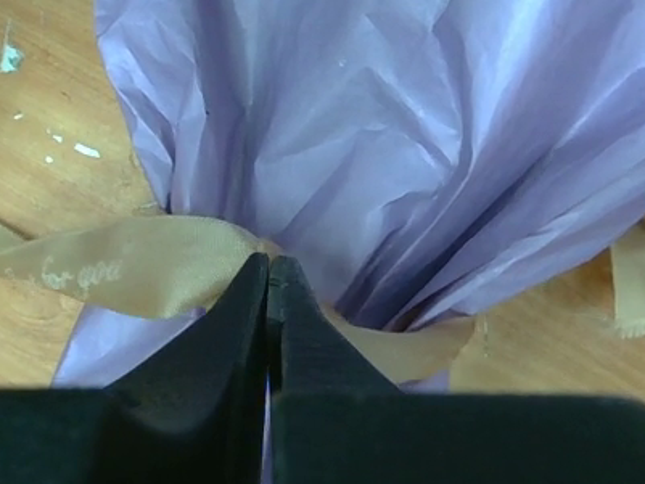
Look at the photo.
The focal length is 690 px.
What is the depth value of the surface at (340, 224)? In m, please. Approximately 0.176 metres
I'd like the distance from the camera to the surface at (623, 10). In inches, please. Approximately 6.2 inches
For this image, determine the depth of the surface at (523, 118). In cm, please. Approximately 16.1 centimetres
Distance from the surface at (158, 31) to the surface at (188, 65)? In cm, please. Approximately 1.3 centimetres
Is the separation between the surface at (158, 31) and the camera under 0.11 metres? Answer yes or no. No
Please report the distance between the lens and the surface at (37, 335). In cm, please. Approximately 23.0 centimetres
